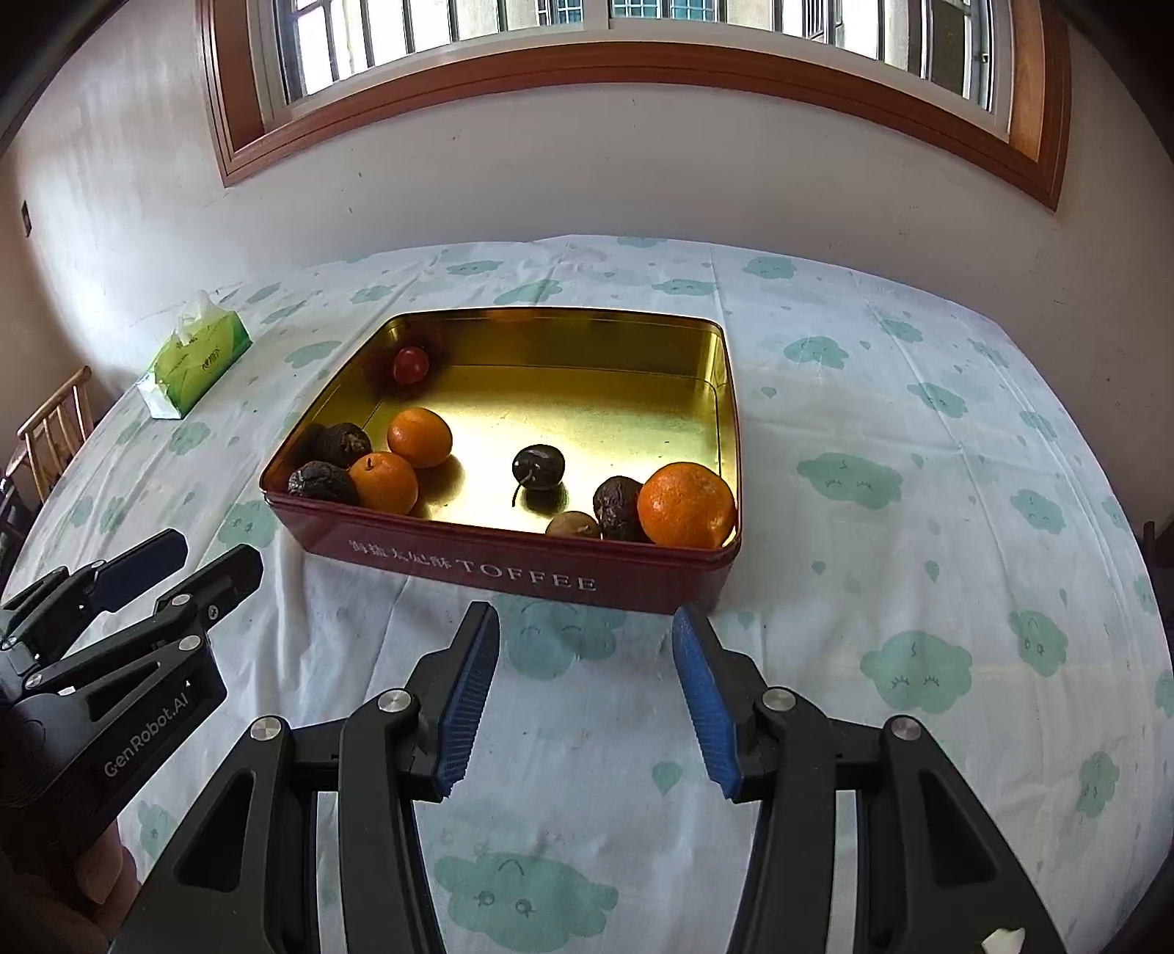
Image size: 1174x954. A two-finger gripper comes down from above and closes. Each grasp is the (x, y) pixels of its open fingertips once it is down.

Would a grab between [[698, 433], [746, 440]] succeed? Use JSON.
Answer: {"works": true}

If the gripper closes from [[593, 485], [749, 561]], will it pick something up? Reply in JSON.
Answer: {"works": true}

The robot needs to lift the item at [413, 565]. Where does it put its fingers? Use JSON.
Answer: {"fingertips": [[583, 498], [745, 542]]}

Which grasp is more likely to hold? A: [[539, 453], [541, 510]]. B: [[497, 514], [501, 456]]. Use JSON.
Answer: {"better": "A", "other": "slips"}

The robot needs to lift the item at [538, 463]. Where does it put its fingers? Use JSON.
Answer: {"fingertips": [[496, 479], [586, 476]]}

